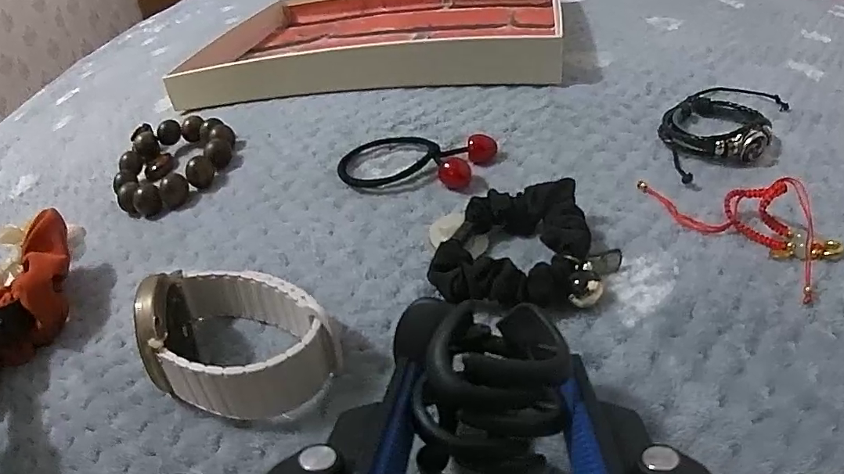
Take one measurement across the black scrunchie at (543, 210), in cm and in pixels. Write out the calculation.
Physical size ≈ 5.9 cm
Opposite edges: (432, 261), (591, 236)
Apparent size = √((591 - 432)² + (261 - 236)²) = 161 px
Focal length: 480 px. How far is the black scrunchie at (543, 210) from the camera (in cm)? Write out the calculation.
Depth = focal length × physical size / apparent size = 480 × 5.9 / 161 = 17.6 cm
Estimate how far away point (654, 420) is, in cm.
12.7
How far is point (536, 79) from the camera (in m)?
0.311
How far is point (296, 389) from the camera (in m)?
0.132
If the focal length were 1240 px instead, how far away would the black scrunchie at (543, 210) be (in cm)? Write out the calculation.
Depth = focal length × physical size / apparent size = 1240 × 5.9 / 161 = 45.4 cm
